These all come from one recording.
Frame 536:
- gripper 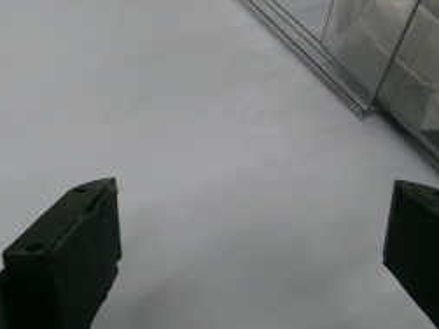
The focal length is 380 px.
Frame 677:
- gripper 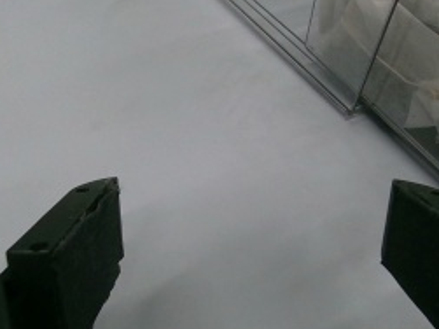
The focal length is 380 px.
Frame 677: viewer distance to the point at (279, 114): 7 inches
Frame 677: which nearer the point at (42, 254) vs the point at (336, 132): the point at (42, 254)
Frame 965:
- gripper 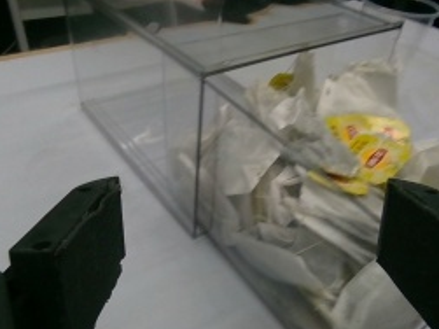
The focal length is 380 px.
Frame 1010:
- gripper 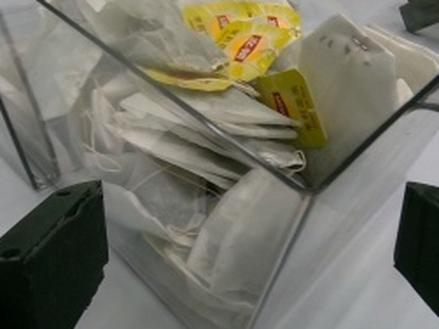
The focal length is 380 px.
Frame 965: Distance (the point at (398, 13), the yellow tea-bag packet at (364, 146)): 7 inches
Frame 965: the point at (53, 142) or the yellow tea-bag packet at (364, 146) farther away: the point at (53, 142)
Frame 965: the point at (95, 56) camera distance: 11 inches
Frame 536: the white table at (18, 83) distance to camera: 7 inches
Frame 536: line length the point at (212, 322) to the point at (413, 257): 2 inches
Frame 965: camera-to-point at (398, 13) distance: 13 inches
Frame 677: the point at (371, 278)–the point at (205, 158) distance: 3 inches
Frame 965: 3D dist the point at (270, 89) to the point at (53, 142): 7 inches
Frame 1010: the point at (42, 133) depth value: 6 inches
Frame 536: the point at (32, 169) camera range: 6 inches
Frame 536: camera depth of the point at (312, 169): 6 inches
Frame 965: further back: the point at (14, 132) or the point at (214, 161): the point at (14, 132)
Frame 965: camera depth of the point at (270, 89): 9 inches
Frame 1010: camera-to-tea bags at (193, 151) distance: 5 inches
